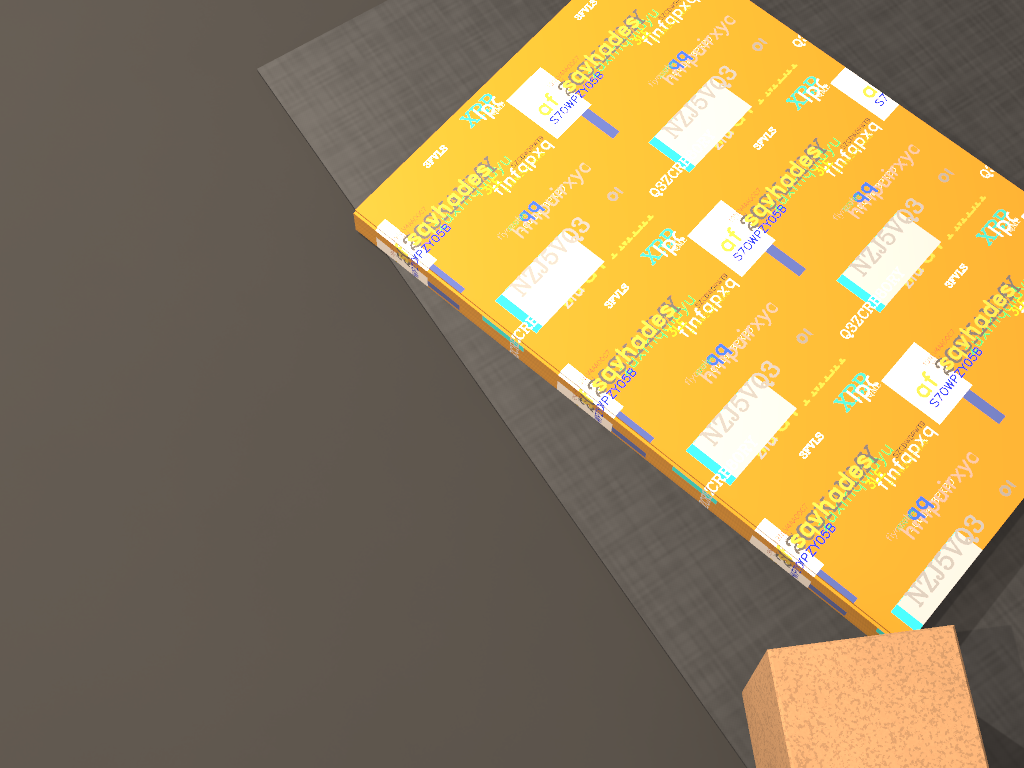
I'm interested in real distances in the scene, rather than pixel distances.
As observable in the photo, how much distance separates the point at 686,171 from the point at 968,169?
0.099 metres

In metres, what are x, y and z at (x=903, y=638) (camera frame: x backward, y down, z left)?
(-0.500, 0.073, -0.113)

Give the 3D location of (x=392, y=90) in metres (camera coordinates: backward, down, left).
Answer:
(-0.635, -0.107, 0.044)

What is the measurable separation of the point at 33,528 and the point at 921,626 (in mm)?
288

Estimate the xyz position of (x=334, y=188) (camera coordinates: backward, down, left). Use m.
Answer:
(-0.620, -0.070, 0.063)

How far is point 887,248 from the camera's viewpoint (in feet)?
1.960

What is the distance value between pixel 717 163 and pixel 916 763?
22.6 centimetres

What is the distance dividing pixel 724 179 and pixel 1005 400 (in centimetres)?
12.2

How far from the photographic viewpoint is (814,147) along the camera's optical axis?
61.3cm

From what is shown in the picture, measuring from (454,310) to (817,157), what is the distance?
0.139 m

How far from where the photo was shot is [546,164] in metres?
0.609

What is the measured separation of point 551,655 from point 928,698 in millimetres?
122

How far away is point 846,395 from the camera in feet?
1.888

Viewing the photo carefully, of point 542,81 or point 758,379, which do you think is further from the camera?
point 542,81

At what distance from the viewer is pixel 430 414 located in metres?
0.586

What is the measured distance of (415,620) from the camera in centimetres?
55.8

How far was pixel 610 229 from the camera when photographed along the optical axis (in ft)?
1.964

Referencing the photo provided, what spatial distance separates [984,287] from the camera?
592 mm

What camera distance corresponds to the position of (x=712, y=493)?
0.562 meters
